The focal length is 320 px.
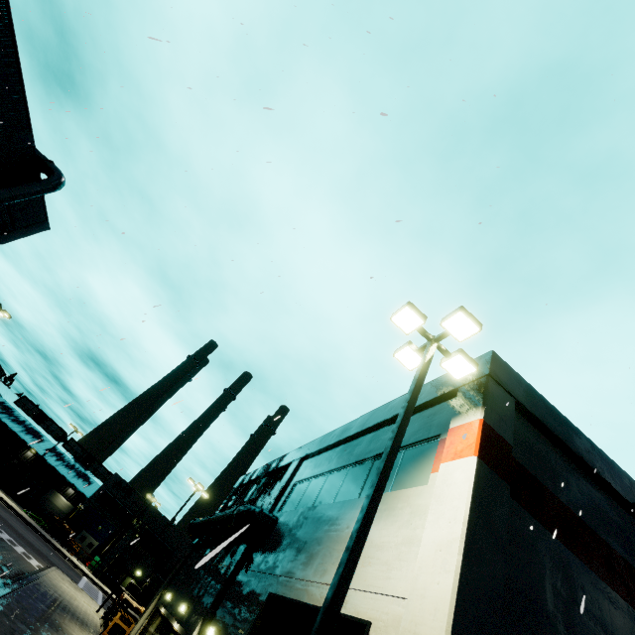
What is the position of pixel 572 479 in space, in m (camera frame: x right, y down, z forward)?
(6.39, 4.06, 7.94)

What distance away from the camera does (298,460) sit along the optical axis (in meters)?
16.1

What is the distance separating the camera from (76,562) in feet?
128

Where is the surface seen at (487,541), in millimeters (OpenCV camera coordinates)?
(2946, 3873, 5496)

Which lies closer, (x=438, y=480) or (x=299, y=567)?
(x=438, y=480)

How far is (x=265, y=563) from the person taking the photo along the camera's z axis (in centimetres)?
1106

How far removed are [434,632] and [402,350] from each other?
18.4 ft

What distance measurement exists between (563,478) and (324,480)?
775 centimetres

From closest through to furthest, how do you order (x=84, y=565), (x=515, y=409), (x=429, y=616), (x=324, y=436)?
(x=429, y=616) → (x=515, y=409) → (x=324, y=436) → (x=84, y=565)

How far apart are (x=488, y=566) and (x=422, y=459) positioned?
3.15m

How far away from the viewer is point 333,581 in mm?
4316

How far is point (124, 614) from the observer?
19844 millimetres

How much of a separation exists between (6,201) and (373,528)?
28433 millimetres

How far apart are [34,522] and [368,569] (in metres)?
54.0

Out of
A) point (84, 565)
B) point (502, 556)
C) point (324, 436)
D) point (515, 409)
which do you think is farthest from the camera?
point (84, 565)

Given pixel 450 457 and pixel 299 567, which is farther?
pixel 299 567

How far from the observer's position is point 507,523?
592cm

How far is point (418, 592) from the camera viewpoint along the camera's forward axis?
5.21m

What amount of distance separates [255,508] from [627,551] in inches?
468

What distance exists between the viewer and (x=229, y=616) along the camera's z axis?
33.8 feet

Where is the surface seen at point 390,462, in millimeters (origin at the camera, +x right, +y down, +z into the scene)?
(1285, 2561, 5594)

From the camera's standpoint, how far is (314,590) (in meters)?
7.78

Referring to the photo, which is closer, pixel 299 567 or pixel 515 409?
pixel 515 409
